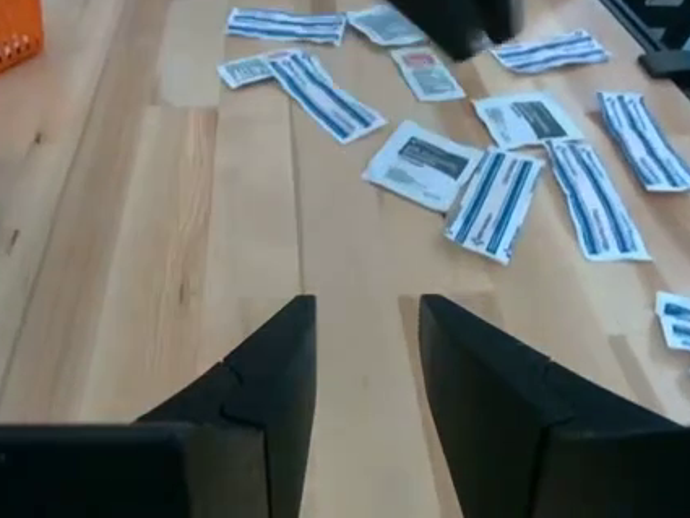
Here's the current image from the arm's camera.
Operator: Tell me which is closer to the gripper's fingertips, the narrow fabric bandage packet at (664,174) or the blue-striped strip at (499,155). Format: JSON
Robot: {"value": "blue-striped strip"}
Operator: Relative to the gripper, is the printed strip at (606,228) on the left side? Format: JSON
Robot: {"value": false}
